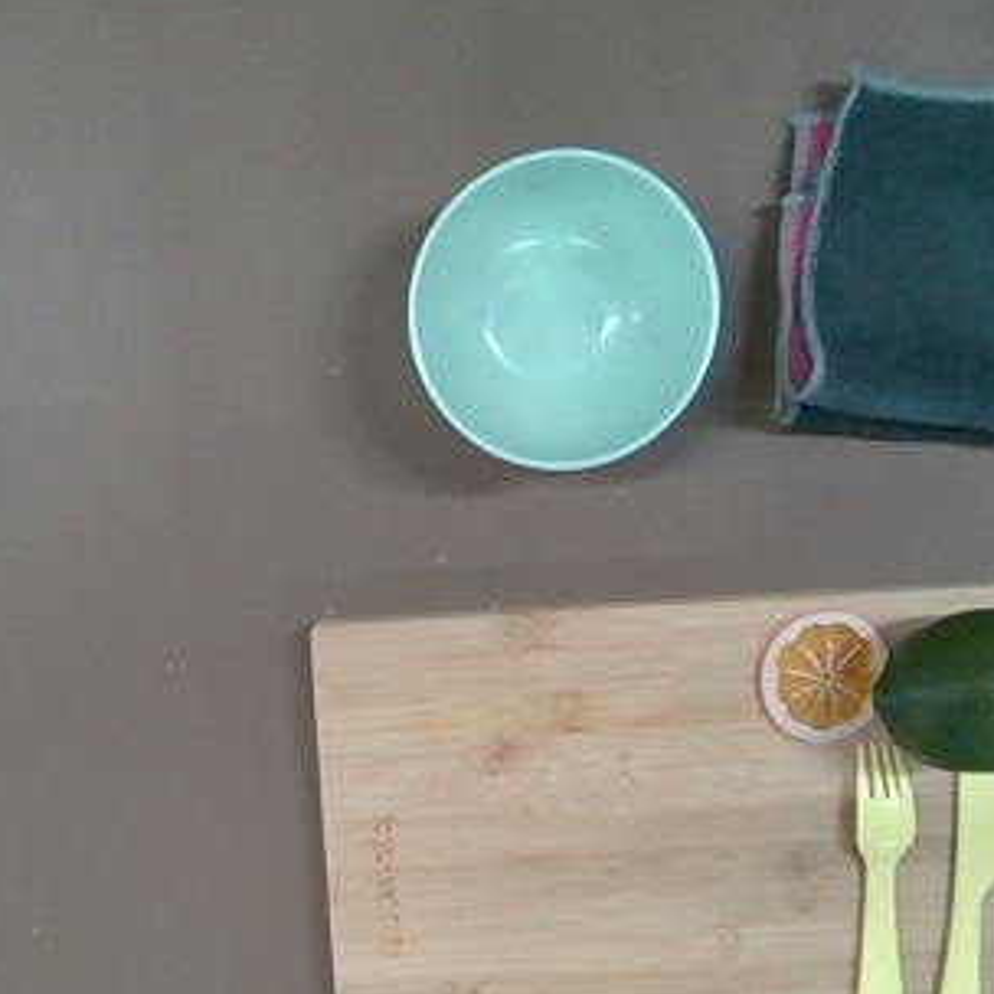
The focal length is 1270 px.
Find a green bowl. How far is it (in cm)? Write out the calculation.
Location: (560, 308)
Opposite edges: (564, 148), (564, 469)
Size in pixels = 469 - 148 = 321 px
Real size ≈ 12.2 cm
Distance = focal length × real size / size in pixels = 1270 × 12.2 / 321 = 48.3 cm
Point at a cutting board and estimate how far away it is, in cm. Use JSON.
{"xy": [596, 877], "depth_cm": 57.1}
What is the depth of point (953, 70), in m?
0.518
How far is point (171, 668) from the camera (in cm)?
57.0
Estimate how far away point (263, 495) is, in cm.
55.5
